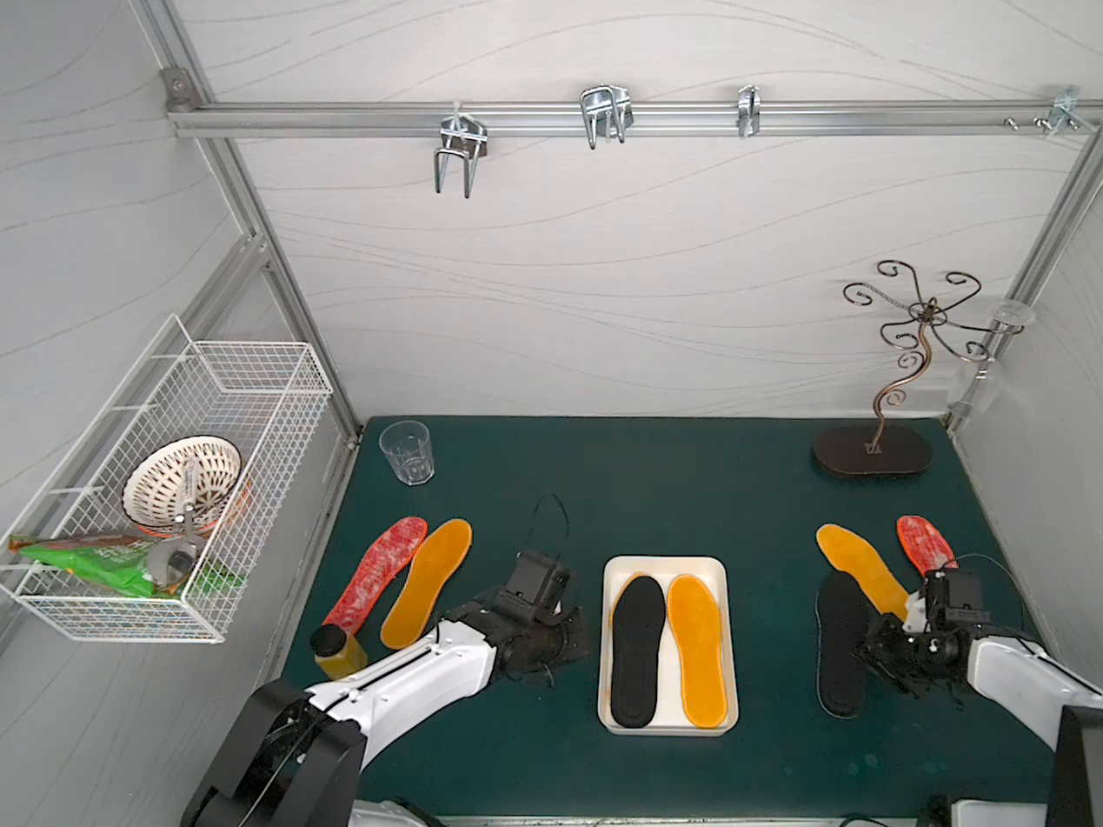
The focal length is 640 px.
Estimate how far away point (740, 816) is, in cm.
80.7
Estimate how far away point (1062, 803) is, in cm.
46.6
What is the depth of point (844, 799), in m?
0.826
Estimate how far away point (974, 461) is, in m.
1.255
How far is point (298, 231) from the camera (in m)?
0.969
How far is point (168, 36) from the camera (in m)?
0.751
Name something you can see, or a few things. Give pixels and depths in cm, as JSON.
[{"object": "white plastic strainer", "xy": [178, 483], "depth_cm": 68.1}, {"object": "left metal hook", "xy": [464, 136], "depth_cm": 80.4}, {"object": "white wire basket", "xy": [151, 516], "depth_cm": 65.5}, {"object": "horizontal aluminium rail", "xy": [185, 119], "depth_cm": 78.8}, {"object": "clear drinking glass", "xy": [406, 444], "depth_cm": 114.9}, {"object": "middle metal hook", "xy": [607, 111], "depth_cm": 78.2}]
